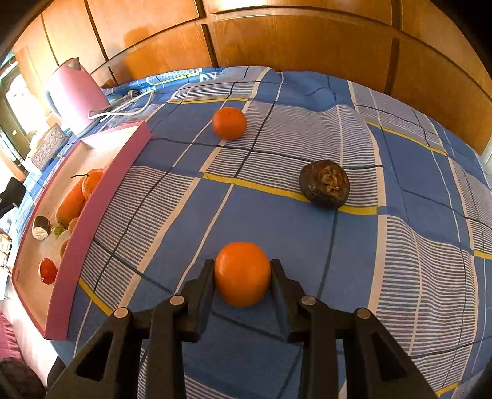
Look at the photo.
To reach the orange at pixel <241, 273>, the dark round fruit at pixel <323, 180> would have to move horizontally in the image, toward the left.
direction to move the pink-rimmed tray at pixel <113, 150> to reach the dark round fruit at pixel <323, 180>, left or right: right
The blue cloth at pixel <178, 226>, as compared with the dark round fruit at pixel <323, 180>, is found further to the left in the image.
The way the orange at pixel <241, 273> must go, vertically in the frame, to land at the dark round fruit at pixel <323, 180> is up.
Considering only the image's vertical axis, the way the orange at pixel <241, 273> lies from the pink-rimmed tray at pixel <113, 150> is down.
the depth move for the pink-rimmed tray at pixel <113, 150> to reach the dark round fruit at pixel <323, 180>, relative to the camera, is closer
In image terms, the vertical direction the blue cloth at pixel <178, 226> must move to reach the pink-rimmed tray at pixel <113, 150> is up.
